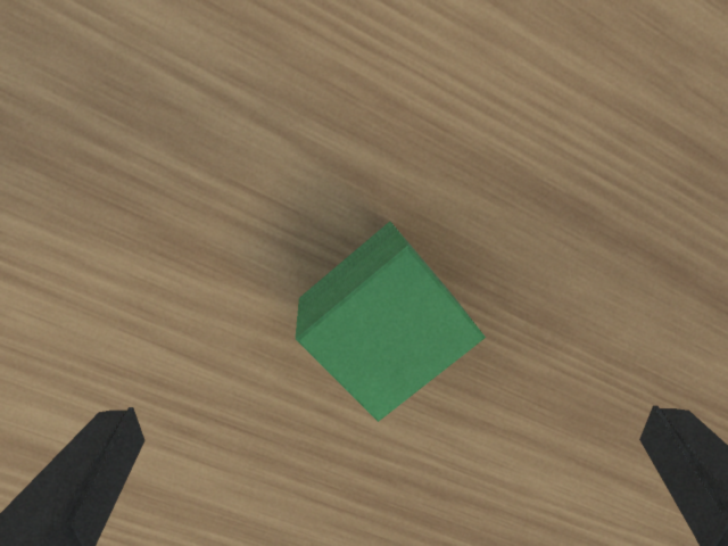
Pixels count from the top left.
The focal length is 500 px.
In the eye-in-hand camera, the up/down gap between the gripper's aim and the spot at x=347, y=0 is 2.9 inches up.
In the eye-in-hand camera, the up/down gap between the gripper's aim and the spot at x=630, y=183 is 0.6 inches up.
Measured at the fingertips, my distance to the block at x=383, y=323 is 1.7 inches.
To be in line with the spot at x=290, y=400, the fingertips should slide 1.4 inches left.
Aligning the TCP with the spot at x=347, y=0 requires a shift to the left.
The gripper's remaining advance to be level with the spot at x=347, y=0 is 4.0 inches.
